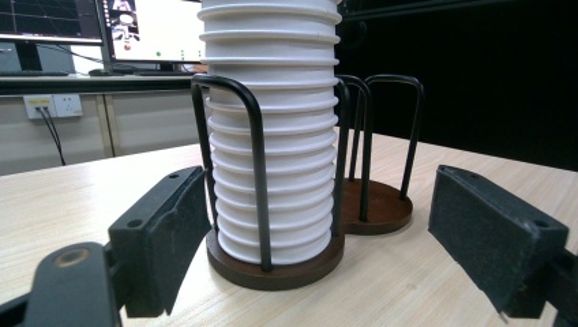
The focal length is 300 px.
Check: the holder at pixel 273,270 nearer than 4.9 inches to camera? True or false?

False

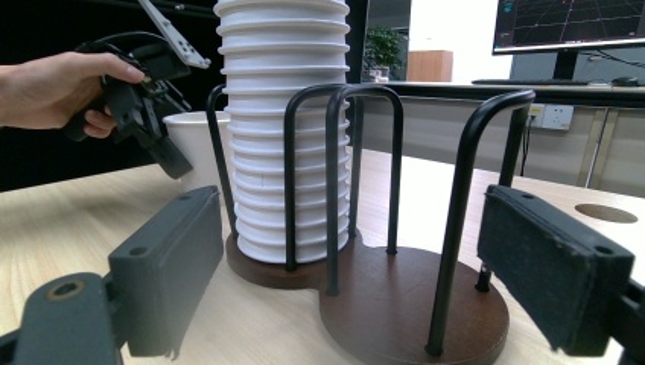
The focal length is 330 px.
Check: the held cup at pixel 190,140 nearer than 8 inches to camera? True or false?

False

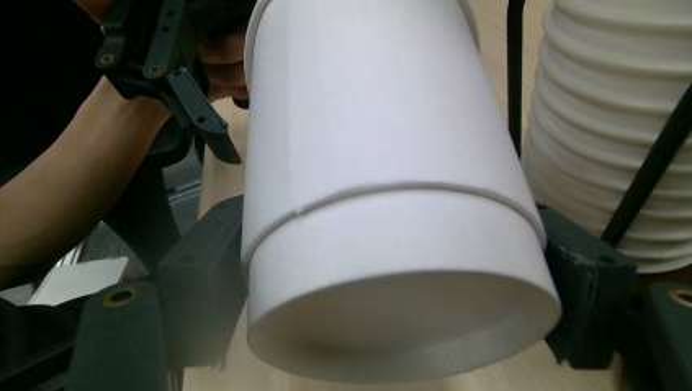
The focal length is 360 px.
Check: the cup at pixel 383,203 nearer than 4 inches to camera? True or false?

True

